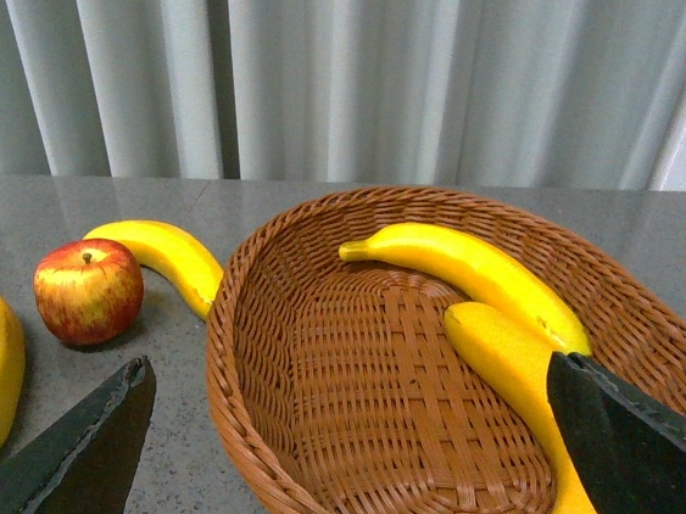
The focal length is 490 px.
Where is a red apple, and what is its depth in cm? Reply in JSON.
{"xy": [89, 283], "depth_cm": 32.3}
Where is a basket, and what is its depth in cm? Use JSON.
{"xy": [357, 423], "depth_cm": 27.3}
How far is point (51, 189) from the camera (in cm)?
60.8
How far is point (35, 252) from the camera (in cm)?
46.6
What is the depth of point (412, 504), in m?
0.232
